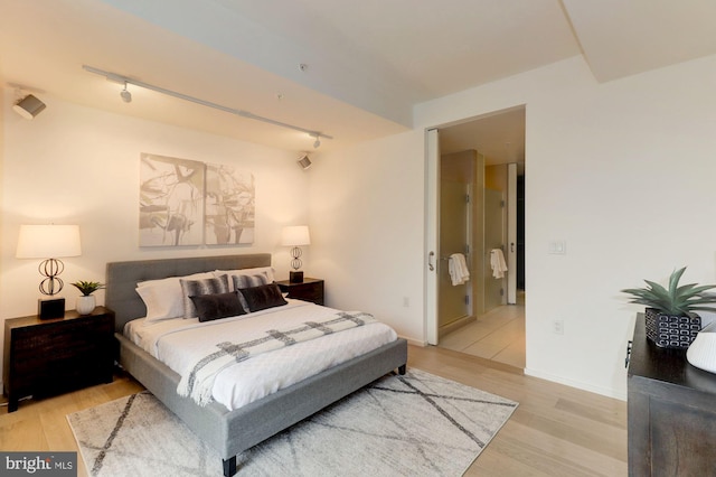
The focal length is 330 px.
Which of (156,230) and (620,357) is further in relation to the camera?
(156,230)

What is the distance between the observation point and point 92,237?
3.10 meters

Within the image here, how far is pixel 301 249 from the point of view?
498 centimetres

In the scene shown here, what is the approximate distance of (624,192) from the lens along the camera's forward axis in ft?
8.36

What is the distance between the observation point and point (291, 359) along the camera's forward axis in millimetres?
2141

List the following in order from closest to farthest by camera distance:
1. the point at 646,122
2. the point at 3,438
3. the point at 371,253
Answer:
the point at 3,438, the point at 646,122, the point at 371,253

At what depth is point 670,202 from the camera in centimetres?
237

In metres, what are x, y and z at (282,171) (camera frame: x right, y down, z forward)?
(-1.05, -0.93, 4.65)

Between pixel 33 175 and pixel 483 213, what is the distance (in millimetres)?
5581

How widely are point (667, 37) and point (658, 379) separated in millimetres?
2183

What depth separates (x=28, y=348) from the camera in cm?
244

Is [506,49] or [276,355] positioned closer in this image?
[276,355]

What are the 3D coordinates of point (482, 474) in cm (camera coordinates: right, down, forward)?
(67, 126, 179)

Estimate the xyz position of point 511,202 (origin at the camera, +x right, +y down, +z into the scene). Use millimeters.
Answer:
(2893, -684, 6277)

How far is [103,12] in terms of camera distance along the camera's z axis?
5.88ft

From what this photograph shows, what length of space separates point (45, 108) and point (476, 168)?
5016 mm

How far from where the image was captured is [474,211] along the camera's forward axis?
5133mm

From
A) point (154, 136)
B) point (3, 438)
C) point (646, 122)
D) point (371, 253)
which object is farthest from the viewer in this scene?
point (371, 253)

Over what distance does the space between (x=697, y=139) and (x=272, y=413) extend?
10.9 feet

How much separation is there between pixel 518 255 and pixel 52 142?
7.43 metres

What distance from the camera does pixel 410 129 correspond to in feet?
12.5

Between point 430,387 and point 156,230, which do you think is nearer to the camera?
point 430,387

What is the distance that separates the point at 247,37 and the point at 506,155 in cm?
446
